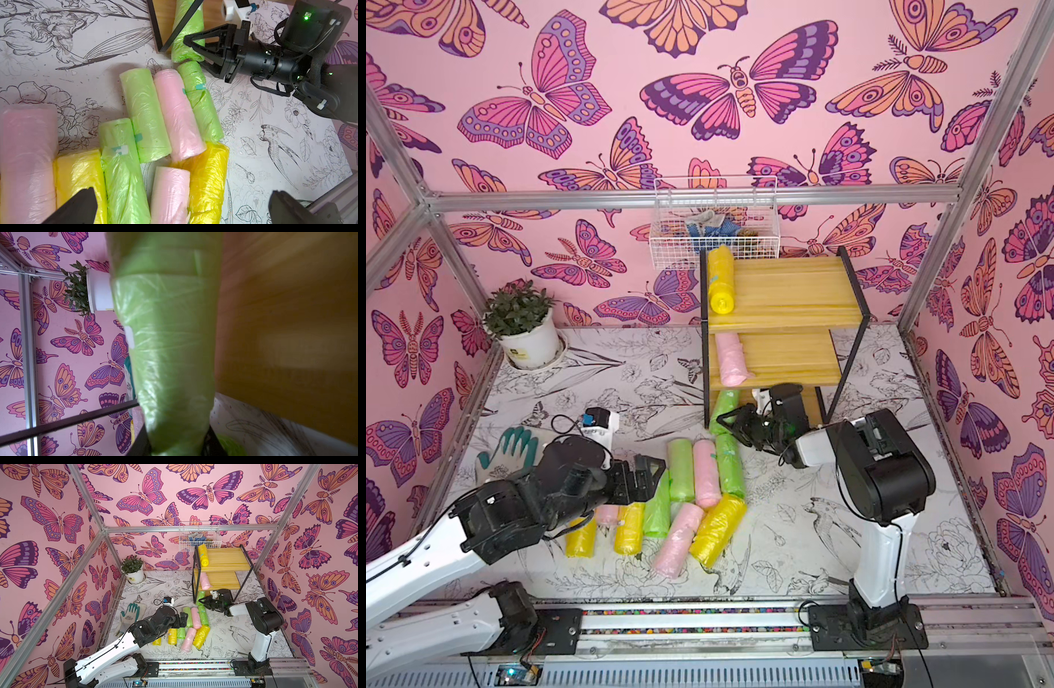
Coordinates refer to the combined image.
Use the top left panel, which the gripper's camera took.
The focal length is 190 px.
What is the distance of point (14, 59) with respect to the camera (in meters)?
0.26

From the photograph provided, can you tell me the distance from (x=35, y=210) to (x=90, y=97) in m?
0.14

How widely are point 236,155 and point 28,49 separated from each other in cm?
39.2

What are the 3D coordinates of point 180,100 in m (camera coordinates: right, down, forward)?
(0.002, -0.019, 0.307)

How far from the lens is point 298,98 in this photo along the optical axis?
0.28m

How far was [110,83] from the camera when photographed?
1.011 feet

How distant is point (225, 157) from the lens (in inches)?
12.55

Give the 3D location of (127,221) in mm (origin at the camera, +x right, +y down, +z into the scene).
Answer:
(-60, 119, 232)

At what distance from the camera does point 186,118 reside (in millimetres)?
304

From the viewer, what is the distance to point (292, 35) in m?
0.26

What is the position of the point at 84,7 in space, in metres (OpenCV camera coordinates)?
(-0.165, -0.173, 0.318)

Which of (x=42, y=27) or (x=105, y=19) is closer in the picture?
(x=42, y=27)

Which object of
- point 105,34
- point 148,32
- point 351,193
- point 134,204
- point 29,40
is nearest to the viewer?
point 134,204

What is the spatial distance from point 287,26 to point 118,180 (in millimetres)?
307

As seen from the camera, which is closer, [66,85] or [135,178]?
[135,178]

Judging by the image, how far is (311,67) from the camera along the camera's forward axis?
25.8 cm

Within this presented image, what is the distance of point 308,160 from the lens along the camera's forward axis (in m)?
0.48

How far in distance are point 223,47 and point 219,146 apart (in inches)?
6.07

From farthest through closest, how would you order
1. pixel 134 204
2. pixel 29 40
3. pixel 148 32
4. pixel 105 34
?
pixel 148 32 > pixel 105 34 > pixel 29 40 > pixel 134 204

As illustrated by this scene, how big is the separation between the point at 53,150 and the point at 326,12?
0.37m

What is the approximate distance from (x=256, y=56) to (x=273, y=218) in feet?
0.80

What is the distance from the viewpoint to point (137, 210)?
9.55 inches

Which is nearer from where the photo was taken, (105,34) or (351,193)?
(105,34)
